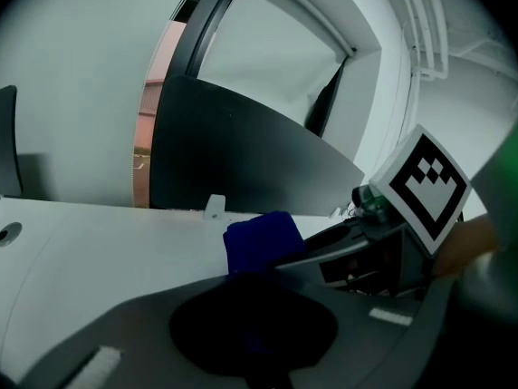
Can I get the width of the cloth (inches)? -> 2.1 inches
Need the cloth's length. [inches] -> 3.2 inches
From this vantage point, how far off is the cloth (inches)? -> 5.4 inches
